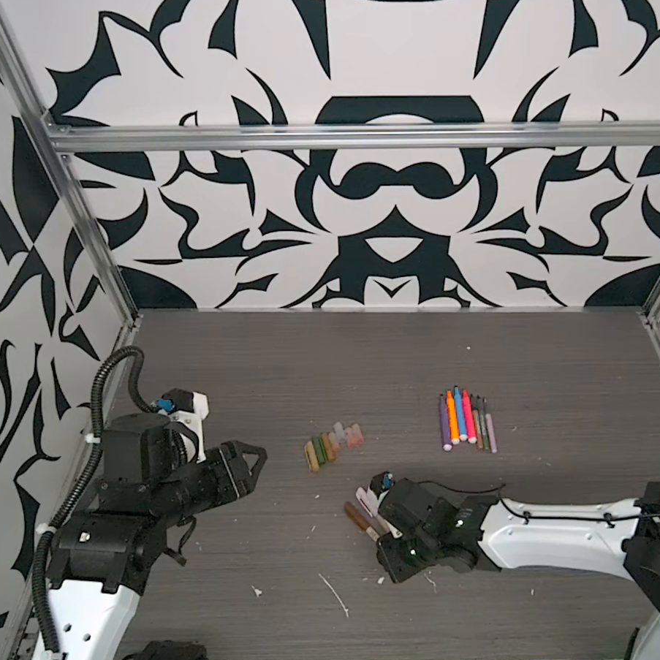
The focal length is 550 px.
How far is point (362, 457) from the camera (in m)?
1.004
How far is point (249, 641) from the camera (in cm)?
81.4
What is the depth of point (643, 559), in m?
0.459
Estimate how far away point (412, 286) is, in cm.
122.7
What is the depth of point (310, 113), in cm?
93.2
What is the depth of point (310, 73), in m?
0.883
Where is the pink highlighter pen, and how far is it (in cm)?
(471, 436), 101.8 cm
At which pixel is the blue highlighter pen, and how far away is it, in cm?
(463, 435), 101.9 cm
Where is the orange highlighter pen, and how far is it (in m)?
(452, 433), 1.021 m
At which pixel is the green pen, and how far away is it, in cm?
(482, 406), 105.9 cm
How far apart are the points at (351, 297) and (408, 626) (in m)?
0.699
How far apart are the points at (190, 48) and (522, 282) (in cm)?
78.1
